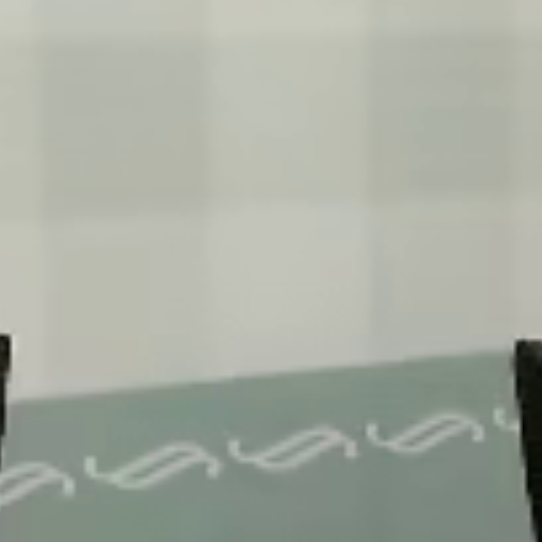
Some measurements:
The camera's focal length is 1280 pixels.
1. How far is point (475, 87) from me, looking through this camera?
31.2 cm.
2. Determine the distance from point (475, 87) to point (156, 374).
10.4 cm.
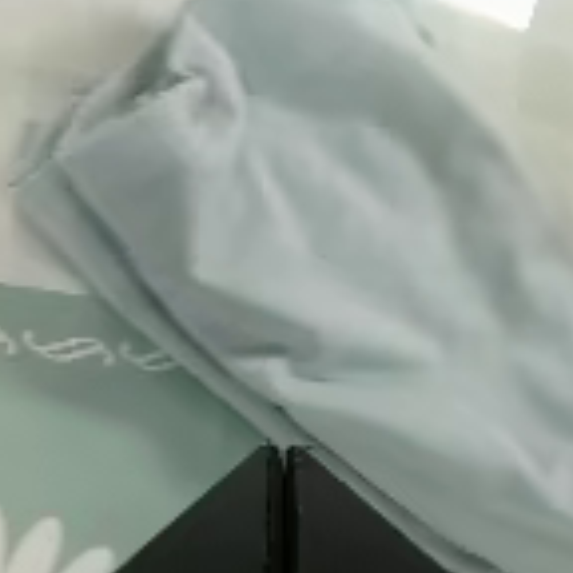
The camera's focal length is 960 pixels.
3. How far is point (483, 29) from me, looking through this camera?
45.3 cm.
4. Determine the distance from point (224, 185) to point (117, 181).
4.2 cm.
